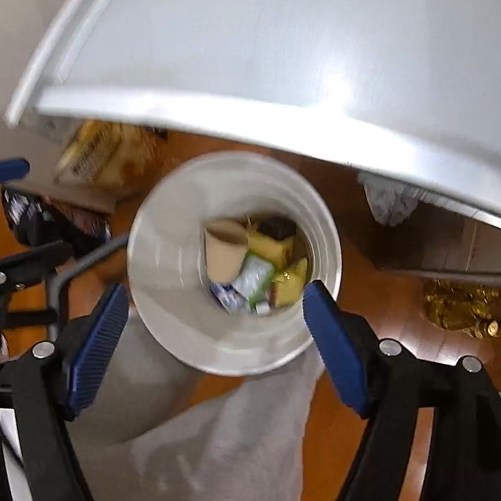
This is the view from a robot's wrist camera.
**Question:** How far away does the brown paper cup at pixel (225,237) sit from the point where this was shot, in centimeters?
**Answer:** 52.3 centimeters

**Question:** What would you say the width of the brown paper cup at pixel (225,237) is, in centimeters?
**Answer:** 7.0 centimeters

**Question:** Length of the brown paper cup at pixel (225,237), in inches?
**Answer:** 4.4 inches

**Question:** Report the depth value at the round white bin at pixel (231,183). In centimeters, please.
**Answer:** 44.5 centimeters

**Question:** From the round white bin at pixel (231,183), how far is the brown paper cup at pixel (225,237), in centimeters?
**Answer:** 11.5 centimeters

